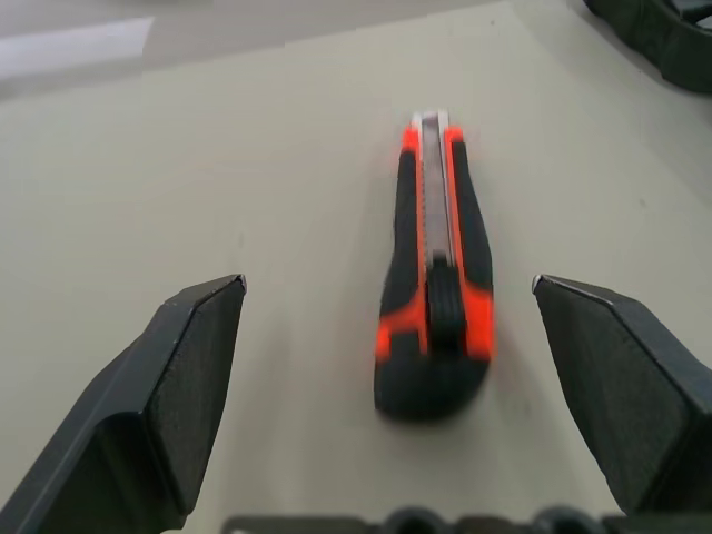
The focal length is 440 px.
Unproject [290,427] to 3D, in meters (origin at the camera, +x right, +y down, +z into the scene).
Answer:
(-0.019, 0.048, 0.132)

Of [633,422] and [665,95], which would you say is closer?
[633,422]

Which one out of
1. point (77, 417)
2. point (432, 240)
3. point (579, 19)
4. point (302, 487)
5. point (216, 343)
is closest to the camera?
point (77, 417)

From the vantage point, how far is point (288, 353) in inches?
5.75

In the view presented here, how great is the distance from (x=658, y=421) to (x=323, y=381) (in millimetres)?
95

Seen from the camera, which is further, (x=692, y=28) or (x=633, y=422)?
(x=692, y=28)

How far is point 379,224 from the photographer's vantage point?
0.588ft

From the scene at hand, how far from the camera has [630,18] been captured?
238mm

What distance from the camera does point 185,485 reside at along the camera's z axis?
0.222 feet

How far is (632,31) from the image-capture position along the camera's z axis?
238 millimetres

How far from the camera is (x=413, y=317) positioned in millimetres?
138

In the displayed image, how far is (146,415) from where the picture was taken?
5.8cm

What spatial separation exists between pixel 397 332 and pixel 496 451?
4.4 centimetres

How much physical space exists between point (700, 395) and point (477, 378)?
2.95 inches

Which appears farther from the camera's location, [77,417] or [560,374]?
[560,374]

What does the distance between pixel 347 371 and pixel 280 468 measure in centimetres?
3.5

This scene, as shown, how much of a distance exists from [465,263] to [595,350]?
72 mm

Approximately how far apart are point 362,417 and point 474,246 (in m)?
0.069

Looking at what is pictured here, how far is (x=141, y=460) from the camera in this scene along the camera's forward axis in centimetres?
6.2

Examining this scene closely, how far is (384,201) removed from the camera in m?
0.187

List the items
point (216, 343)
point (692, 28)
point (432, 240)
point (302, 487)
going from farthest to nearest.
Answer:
point (692, 28) → point (432, 240) → point (302, 487) → point (216, 343)

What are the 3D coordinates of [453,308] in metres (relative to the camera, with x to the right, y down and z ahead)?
(0.030, 0.012, 0.135)

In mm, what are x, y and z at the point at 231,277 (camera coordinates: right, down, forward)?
(-27, 2, 98)
